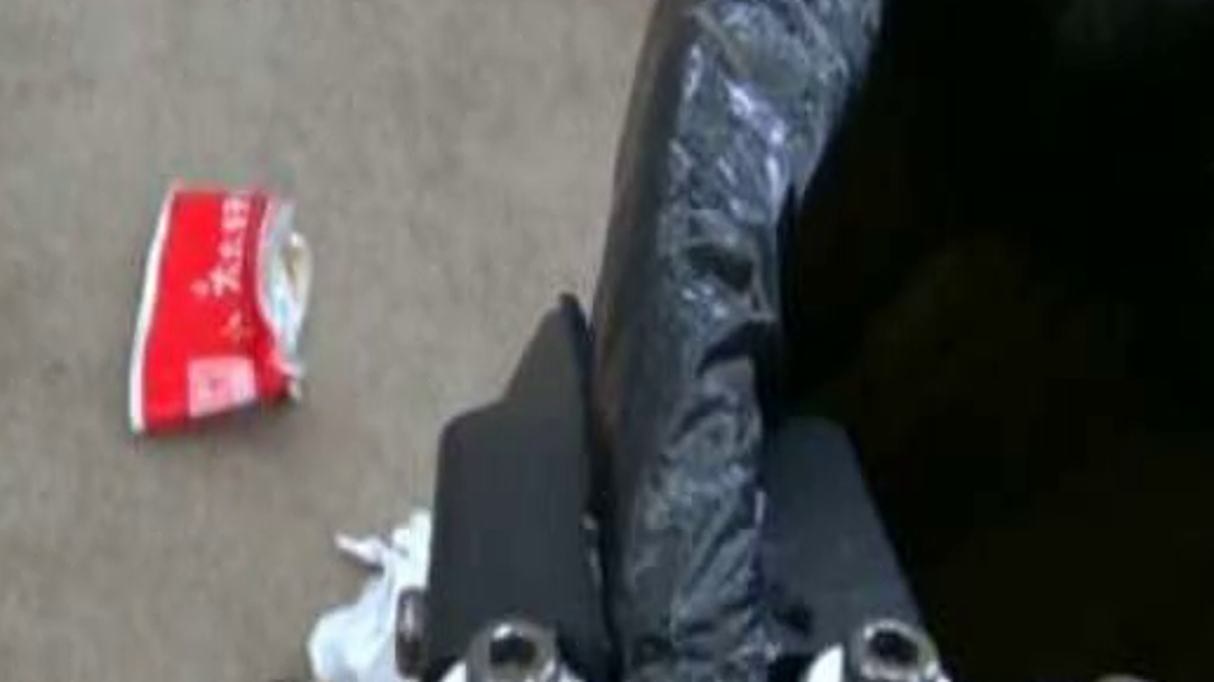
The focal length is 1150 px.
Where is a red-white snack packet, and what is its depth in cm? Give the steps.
Position in the image: (217, 304)
Edge pixels: (209, 417), (235, 191)
Span in pixels = sqrt((235 - 209)^2 + (417 - 191)^2) = 227 px
Actual span ≈ 14.4 cm
Distance from the camera = focal length * actual span / span in pixels = 1150 * 14.4 / 227 = 73.0 cm
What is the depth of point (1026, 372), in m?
0.20
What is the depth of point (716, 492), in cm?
9.8
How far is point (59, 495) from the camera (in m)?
0.61
